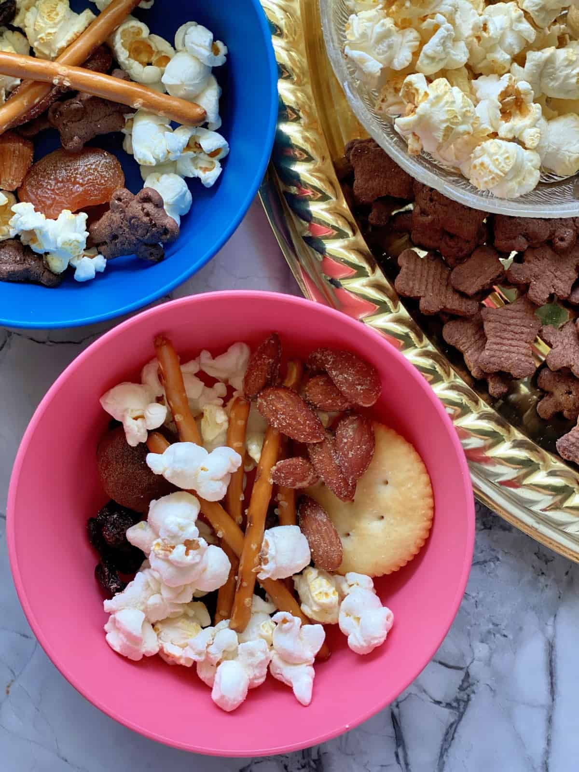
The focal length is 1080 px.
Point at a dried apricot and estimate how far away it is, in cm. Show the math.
Location: (72, 181)
Endpoints: (18, 194), (122, 169)
Size in the image = √((122 − 18)² + (194 − 169)²) = 107 px
True size ≈ 3.5 cm
Distance from the camera = focal length × true size ÷ size in the image = 1080 × 3.5 ÷ 107 = 35.3 cm
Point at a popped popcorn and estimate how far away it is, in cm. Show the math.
Location: (196, 468)
Endpoints: (146, 459), (235, 471)
Size in the image = √((235 − 146)² + (471 − 459)²) = 90 px
True size ≈ 2.6 cm
Distance from the camera = focal length × true size ÷ size in the image = 1080 × 2.6 ÷ 90 = 31.2 cm
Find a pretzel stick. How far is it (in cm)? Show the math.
Location: (258, 516)
Endpoints: (235, 629), (293, 361)
Size in the image = √((293 − 235)² + (629 − 361)²) = 274 px
True size ≈ 8.3 cm
Distance from the camera = focal length × true size ÷ size in the image = 1080 × 8.3 ÷ 274 = 32.7 cm
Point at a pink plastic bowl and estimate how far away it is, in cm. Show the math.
Location: (77, 496)
Endpoints: (15, 461), (451, 620)
Size in the image = √((451 − 15)² + (620 − 461)²) = 464 px
True size ≈ 13.8 cm
Distance from the camera = focal length × true size ÷ size in the image = 1080 × 13.8 ÷ 464 = 32.1 cm
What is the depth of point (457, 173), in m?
0.33
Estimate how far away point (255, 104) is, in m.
0.34
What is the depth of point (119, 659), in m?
0.32
